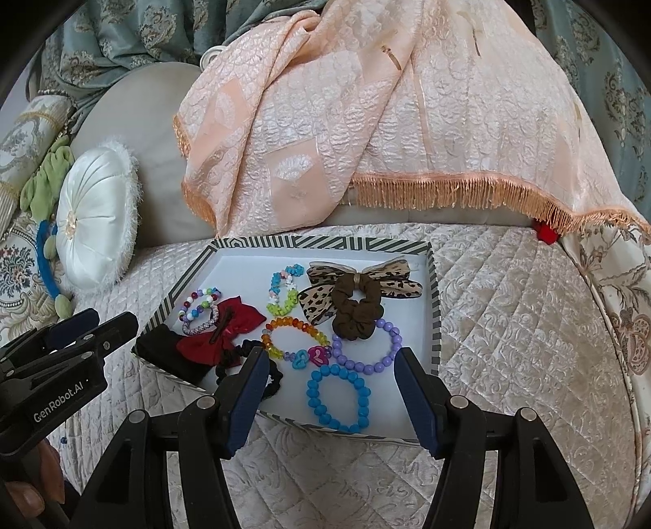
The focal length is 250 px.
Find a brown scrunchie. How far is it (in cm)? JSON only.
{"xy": [353, 322], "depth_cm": 23.3}
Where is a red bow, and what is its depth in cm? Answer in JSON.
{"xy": [238, 318], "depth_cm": 27.4}
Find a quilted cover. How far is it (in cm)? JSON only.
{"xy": [527, 338], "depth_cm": 20.6}
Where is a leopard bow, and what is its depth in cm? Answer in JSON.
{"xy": [392, 274], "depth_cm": 27.2}
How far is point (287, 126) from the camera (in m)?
0.327
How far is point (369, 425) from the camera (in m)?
0.185
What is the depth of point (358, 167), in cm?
33.3
